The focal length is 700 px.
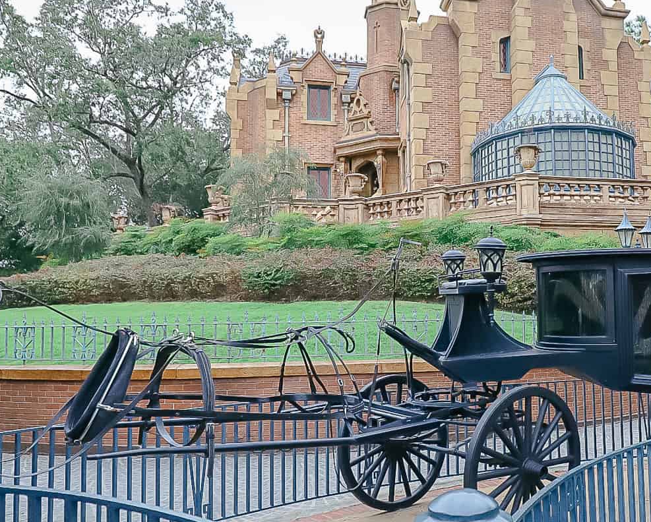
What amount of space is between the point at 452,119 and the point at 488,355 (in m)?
25.2

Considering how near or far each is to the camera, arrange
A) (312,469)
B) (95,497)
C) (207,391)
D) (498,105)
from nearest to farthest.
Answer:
(95,497) → (207,391) → (312,469) → (498,105)

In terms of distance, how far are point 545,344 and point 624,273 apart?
3.53ft

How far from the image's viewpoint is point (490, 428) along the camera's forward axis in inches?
182

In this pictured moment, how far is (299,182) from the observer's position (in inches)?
944

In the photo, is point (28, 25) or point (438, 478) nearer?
point (438, 478)

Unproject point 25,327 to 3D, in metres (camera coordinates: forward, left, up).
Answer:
(11.64, 4.64, -1.06)

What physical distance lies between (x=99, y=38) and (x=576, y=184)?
28.0 meters

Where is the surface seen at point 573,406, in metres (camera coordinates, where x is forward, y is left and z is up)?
(10.23, -3.80, -2.23)

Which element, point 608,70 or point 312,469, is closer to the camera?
point 312,469

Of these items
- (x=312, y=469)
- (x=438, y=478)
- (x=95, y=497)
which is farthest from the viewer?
(x=312, y=469)

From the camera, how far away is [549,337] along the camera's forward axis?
6.02 m

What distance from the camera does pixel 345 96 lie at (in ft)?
124

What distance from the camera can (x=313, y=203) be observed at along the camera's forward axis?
2388cm

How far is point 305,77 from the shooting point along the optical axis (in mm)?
37615

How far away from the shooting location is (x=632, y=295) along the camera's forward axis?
5.28 meters

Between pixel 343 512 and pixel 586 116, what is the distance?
21766 millimetres

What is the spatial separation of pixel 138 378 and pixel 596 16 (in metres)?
28.4

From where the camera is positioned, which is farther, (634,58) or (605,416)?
(634,58)

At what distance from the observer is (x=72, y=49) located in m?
37.9

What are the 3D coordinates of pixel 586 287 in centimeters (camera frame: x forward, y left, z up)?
(563, -219, -22)

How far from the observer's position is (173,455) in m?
4.79

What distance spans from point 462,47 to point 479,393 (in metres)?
25.3
